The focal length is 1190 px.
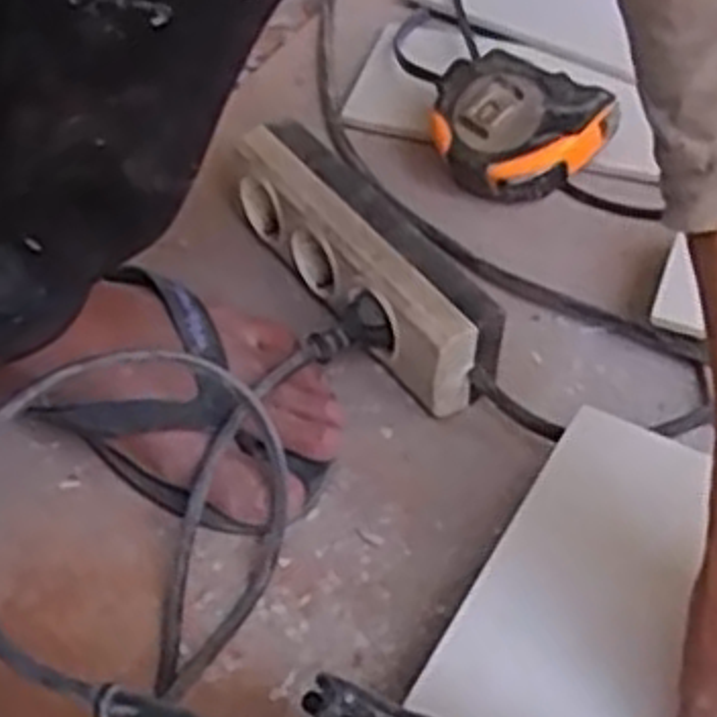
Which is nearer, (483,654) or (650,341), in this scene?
(483,654)

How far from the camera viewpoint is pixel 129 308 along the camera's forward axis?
58.7 centimetres

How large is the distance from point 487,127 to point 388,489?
0.737 feet

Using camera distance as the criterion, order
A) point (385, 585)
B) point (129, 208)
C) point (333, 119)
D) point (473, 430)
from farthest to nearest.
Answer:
1. point (333, 119)
2. point (473, 430)
3. point (385, 585)
4. point (129, 208)

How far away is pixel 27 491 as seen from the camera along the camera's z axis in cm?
58.5

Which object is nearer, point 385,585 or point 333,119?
point 385,585

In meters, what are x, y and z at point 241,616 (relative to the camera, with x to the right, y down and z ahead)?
(-0.052, 0.115, 0.534)

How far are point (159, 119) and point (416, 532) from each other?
9.97 inches

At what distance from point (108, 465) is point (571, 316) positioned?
0.253m

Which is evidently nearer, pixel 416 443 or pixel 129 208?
pixel 129 208

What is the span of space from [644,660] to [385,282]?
0.729 feet

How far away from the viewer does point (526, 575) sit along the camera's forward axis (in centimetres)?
48.2

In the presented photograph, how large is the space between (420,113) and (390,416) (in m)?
0.232

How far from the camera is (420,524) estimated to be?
564 millimetres

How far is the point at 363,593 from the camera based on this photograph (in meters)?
0.542

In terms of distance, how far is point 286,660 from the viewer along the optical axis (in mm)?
521

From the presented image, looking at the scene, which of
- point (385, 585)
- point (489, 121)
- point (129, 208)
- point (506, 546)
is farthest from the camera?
point (489, 121)

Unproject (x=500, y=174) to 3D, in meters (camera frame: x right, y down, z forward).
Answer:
(0.080, -0.104, 0.672)

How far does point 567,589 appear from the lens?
1.569ft

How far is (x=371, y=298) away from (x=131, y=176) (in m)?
0.206

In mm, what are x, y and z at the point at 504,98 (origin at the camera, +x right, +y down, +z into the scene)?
(83, -148, 679)

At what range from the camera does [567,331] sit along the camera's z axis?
64.0cm

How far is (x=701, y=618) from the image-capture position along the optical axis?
0.388m
